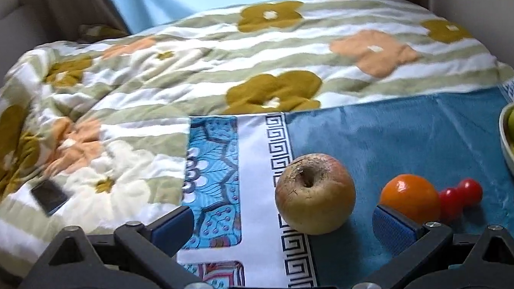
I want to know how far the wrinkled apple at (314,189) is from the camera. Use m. The wrinkled apple at (314,189) sits about 0.234 m away.
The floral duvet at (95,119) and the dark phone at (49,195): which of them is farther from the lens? I think the floral duvet.
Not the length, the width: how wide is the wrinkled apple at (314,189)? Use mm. That'd be about 70 mm.
